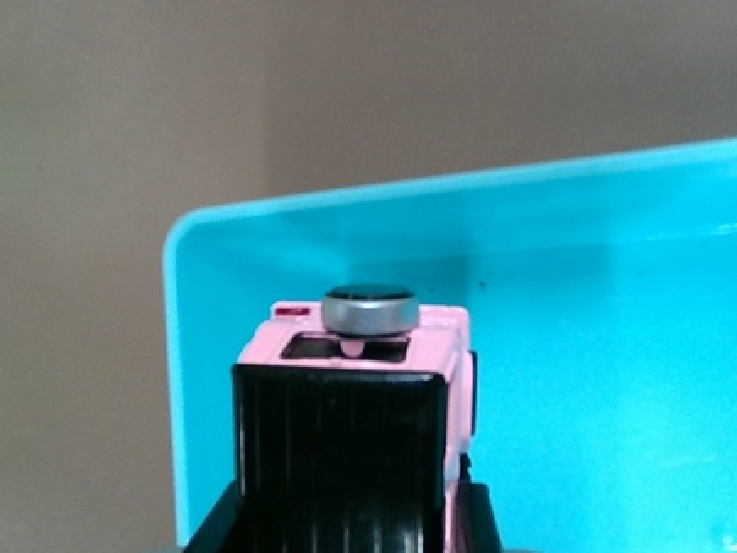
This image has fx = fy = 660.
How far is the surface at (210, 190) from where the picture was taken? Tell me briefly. I'd say 31.9 centimeters.
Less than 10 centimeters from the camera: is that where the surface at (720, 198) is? No.
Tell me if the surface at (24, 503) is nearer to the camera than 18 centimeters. No.
